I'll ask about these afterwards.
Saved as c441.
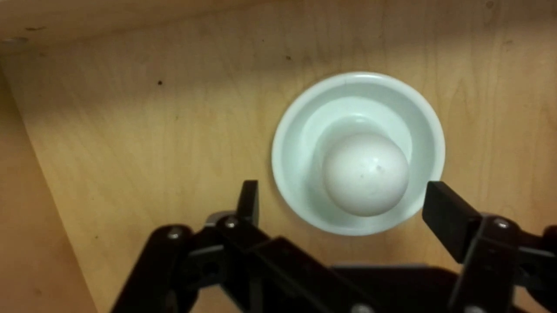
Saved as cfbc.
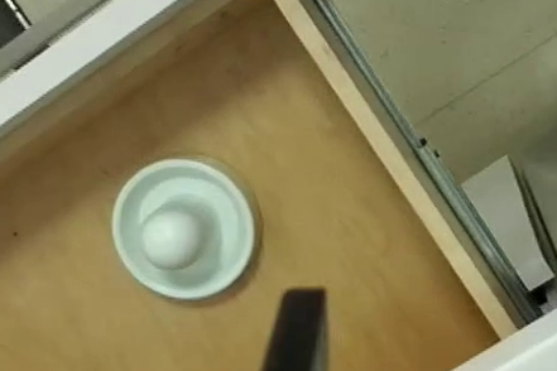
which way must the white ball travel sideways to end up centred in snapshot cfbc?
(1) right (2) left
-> 1
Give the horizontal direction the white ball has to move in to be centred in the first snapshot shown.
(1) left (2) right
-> 1
